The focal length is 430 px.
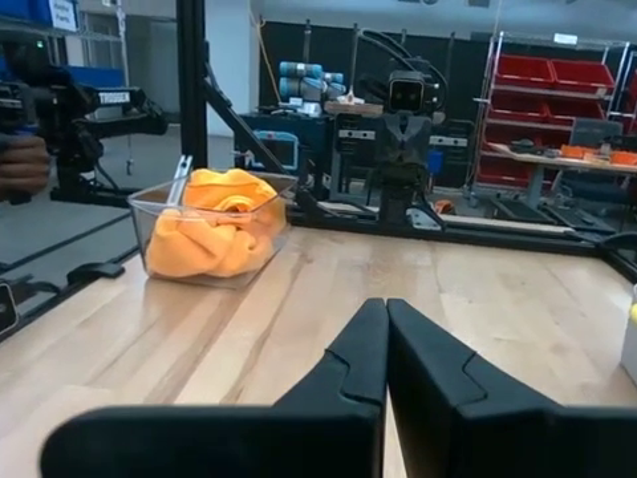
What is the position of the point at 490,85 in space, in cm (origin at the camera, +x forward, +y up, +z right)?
(357.6, 130.5, 146.6)

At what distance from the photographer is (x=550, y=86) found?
3.51m

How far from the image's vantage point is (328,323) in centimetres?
46.4

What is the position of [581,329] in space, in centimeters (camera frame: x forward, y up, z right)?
(47.6, -10.5, 30.5)

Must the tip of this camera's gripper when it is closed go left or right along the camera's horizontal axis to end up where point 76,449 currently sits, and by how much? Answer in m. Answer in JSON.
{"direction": "left", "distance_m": 0.038}

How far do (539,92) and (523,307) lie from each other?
3638mm

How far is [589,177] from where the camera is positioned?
334.6 centimetres

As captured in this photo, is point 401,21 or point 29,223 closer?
point 29,223

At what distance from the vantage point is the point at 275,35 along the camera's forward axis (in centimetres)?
357.1

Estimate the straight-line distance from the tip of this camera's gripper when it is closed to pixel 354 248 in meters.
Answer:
0.57

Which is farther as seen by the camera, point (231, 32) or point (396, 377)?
point (231, 32)

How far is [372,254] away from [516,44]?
3754 mm

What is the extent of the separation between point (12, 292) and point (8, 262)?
2319mm

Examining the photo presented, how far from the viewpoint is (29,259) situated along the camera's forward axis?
2.36 m

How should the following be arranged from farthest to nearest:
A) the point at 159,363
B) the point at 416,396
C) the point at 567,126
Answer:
the point at 567,126
the point at 159,363
the point at 416,396

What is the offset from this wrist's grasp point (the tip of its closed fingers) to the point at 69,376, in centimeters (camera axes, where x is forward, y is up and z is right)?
(25.4, -9.3, -22.0)

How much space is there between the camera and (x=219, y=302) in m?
0.49

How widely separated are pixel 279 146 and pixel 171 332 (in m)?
2.10

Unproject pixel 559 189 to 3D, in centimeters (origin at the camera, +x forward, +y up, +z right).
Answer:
(339.8, 40.8, 197.6)

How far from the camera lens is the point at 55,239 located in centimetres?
264.3

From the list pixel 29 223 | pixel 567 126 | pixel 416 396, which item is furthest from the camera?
pixel 567 126

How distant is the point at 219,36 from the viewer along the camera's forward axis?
13.150 ft

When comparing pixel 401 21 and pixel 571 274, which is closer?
pixel 571 274

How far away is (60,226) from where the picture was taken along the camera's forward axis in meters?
2.87

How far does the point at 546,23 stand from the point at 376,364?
438.9 centimetres

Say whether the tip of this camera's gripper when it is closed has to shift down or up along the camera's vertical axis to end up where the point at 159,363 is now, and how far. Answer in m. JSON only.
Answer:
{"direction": "down", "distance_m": 0.089}

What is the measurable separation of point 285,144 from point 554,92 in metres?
2.50
